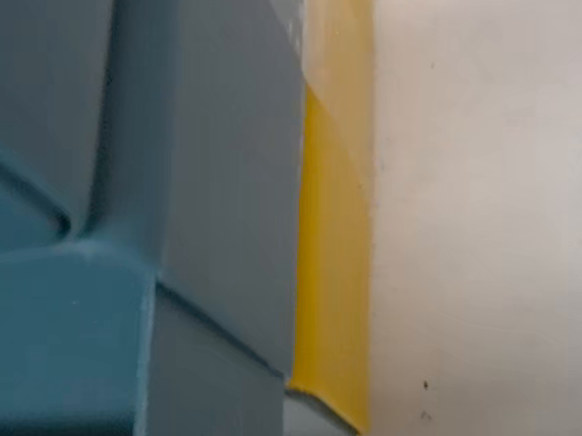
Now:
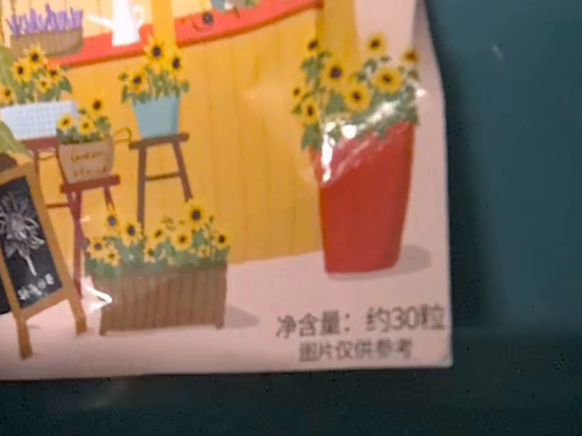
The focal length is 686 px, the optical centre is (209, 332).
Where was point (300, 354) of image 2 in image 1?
moved
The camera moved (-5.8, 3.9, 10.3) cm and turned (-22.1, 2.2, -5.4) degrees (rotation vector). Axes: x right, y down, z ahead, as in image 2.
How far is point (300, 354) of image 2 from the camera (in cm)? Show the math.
Same point in image 1: it moved, so can't triangulate
Depth ≈ 13.2 cm
